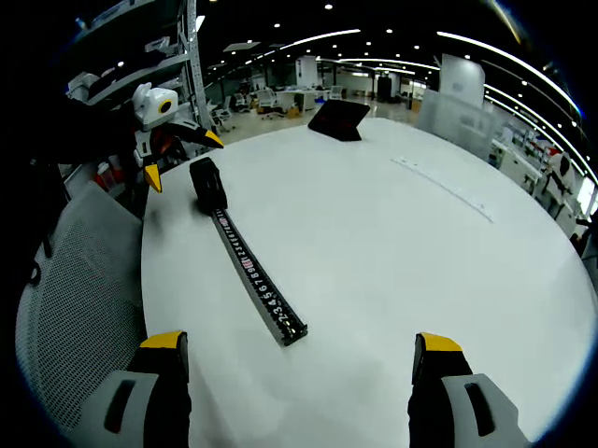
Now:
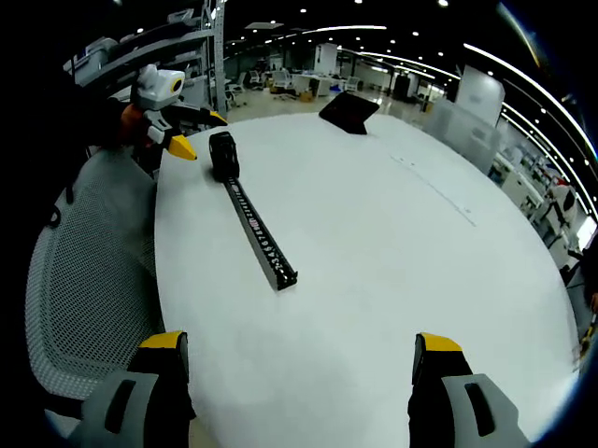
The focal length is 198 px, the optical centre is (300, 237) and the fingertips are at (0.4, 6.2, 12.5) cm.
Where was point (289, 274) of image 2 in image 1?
[297, 327]
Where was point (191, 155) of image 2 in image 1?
[156, 188]
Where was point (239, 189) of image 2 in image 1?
[228, 222]
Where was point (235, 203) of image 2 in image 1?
[225, 240]
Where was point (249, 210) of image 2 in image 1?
[241, 247]
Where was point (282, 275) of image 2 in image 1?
[288, 328]
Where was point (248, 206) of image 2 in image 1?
[239, 243]
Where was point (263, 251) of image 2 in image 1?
[262, 299]
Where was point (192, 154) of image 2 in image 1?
[157, 187]
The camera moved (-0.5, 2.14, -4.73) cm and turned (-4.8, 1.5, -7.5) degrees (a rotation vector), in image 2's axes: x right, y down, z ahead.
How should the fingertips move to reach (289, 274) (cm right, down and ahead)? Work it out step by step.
Match in image 1: (297, 327)
Lens distortion: too large to triangulate
Depth ≈ 21.5 cm
Right of the camera = (x - centre x) * depth / focal length = (289 - 300) * 21.5 / 198 = -1.2 cm
Down from the camera = (y - centre y) * depth / focal length = (274 - 237) * 21.5 / 198 = 4.0 cm
Offset = (right, down, depth) - fingertips = (-1.2, 4.0, 21.5) - (0.4, 6.2, 12.5) = (-1.6, -2.2, 9.0) cm
Is that point where the fingertips would close? no
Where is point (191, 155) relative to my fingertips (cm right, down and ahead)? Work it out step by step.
Match in image 1: (156, 188)
Lens distortion: too large to triangulate
Depth ≈ 22.7 cm
Right of the camera ≈ -15.2 cm
Down from the camera ≈ -11.4 cm
Offset = (right, down, depth) - fingertips = (-15.2, -11.4, 22.7) - (0.4, 6.2, 12.5) = (-15.6, -17.6, 10.2) cm
Is that point where the fingertips would close? no
